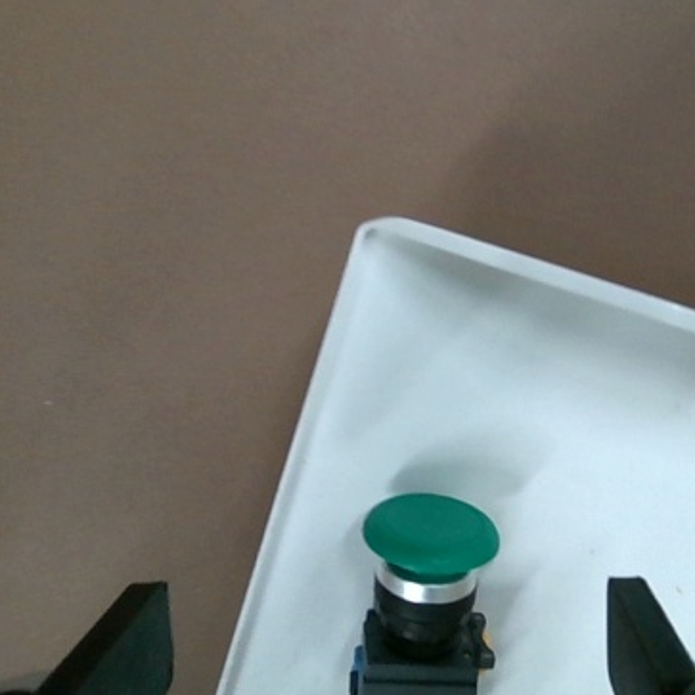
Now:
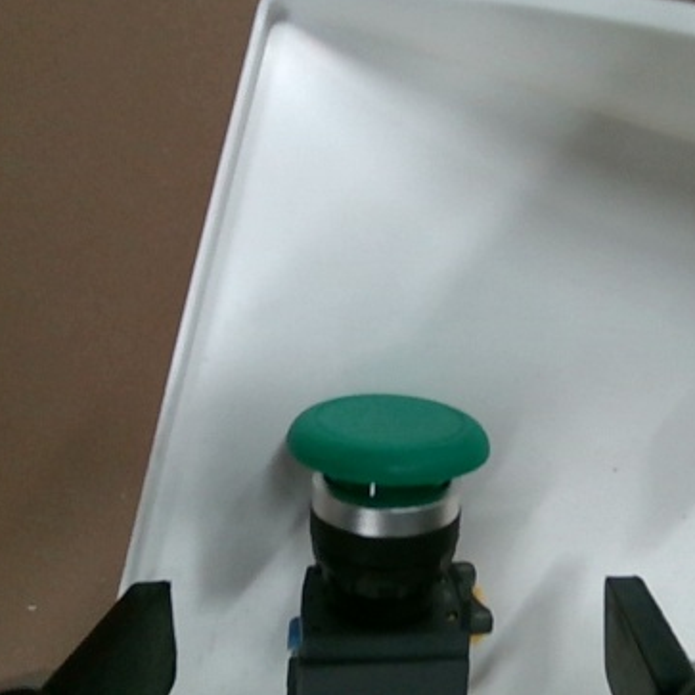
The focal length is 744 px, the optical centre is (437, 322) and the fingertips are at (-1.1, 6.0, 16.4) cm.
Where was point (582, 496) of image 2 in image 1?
[568, 570]
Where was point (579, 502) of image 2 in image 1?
[565, 574]
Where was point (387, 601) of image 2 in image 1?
[424, 643]
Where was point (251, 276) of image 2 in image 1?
[341, 409]
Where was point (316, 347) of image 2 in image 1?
[384, 463]
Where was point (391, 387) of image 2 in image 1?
[433, 488]
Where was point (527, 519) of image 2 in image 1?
[525, 584]
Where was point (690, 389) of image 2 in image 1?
[652, 497]
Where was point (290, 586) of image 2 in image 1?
[354, 621]
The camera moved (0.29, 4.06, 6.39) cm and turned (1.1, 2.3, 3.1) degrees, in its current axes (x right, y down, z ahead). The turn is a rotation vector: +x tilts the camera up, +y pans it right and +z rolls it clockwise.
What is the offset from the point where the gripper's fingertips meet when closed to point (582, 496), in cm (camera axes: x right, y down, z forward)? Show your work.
Same point in image 1: (568, 570)
Lens distortion: small
Corrected for the turn = (568, 570) rotated by (-1.1, -2.3, -3.1) degrees = (552, 578)
Shift in y = 578 − 496 = 82 px
Pixels from centre = 578 − 322 = 256 px
Depth = (focal length × move down − pixels from centre × move ahead) ÷ shift = (744 × 4.06 − 256 × 6.39) ÷ 82 = (3020.64 − 1635.84) ÷ 82 = 1384.8 ÷ 82 = 16.9 cm
Right of the camera = (x − centre x) × depth ÷ focal length = (582 − 437) × 16.9 ÷ 744 = 3.3 cm
Down from the camera = (y − centre y) × depth ÷ focal length = (496 − 322) × 16.9 ÷ 744 = 4.0 cm
Offset = (right, down, depth) − fingertips = (3.3, 4.0, 16.9) − (-1.1, 6.0, 16.4) = (4.4, -2.0, 0.5) cm
Would closing now pinch that exact spot? no
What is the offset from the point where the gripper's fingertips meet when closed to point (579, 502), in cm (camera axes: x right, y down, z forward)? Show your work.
Same point in image 1: (565, 574)
Lens distortion: small
Corrected for the turn = (565, 574) rotated by (-1.1, -2.3, -3.1) degrees = (549, 582)
Shift in y = 582 − 502 = 80 px
Pixels from centre = 582 − 322 = 260 px
Depth = (focal length × move down − pixels from centre × move ahead) ÷ shift = (744 × 4.06 − 260 × 6.39) ÷ 80 = (3020.64 − 1661.4) ÷ 80 = 1359.24 ÷ 80 = 17.0 cm
Right of the camera = (x − centre x) × depth ÷ focal length = (579 − 437) × 17.0 ÷ 744 = 3.2 cm
Down from the camera = (y − centre y) × depth ÷ focal length = (502 − 322) × 17.0 ÷ 744 = 4.1 cm
Offset = (right, down, depth) − fingertips = (3.2, 4.1, 17.0) − (-1.1, 6.0, 16.4) = (4.3, -1.9, 0.6) cm
Would closing now pinch that exact spot? maybe
